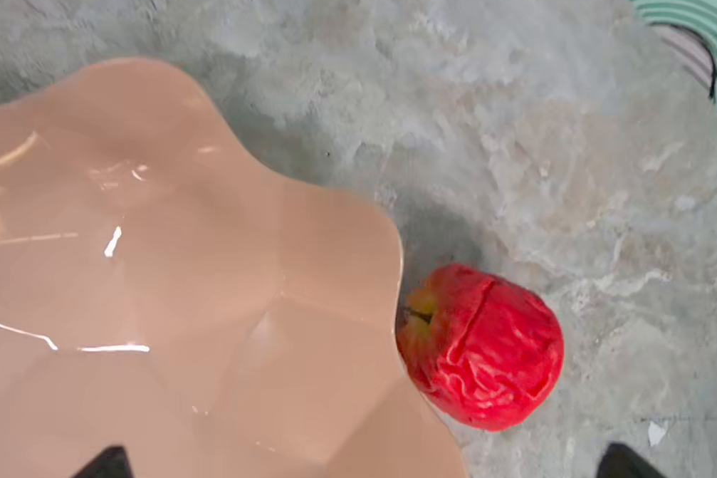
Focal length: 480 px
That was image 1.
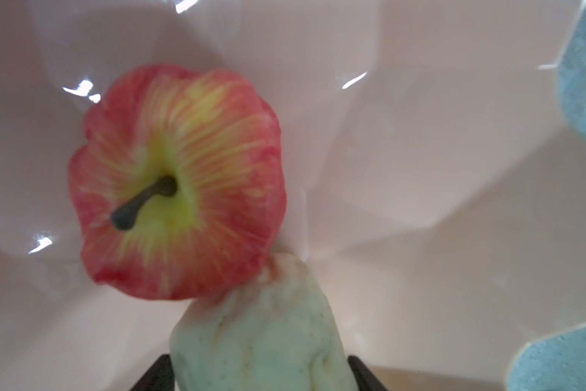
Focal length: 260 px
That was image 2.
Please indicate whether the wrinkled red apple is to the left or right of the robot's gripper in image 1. right
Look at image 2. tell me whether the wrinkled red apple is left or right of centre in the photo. left
